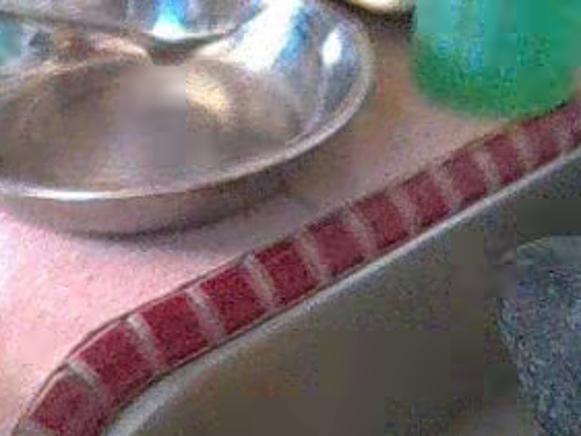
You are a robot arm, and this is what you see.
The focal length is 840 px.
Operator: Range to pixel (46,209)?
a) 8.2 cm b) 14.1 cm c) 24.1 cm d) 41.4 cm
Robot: c) 24.1 cm
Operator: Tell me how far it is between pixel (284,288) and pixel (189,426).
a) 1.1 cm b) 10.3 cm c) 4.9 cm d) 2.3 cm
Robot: c) 4.9 cm
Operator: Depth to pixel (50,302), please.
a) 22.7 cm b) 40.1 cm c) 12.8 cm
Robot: a) 22.7 cm
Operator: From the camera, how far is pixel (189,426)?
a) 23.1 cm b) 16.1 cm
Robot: a) 23.1 cm
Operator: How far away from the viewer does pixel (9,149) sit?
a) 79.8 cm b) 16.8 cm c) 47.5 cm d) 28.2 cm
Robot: d) 28.2 cm
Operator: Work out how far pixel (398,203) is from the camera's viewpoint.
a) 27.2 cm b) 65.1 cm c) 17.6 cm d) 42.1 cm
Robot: a) 27.2 cm
